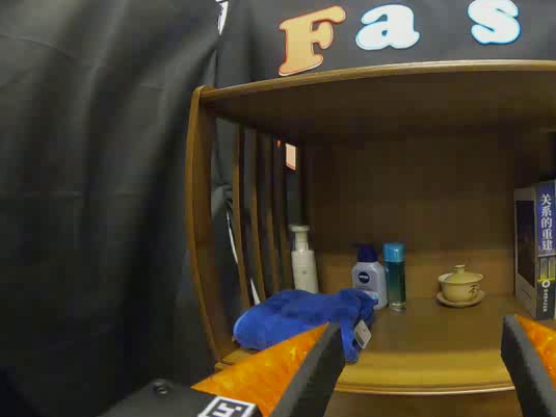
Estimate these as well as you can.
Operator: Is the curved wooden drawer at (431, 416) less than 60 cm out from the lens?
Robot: yes
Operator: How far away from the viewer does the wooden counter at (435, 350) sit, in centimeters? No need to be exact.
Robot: 39 cm
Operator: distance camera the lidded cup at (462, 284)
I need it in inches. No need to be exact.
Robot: 20 in
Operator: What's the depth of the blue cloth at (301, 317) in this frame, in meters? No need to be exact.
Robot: 0.45 m
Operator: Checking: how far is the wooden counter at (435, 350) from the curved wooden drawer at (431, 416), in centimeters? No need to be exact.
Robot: 12 cm
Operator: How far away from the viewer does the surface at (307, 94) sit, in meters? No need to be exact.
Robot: 0.40 m
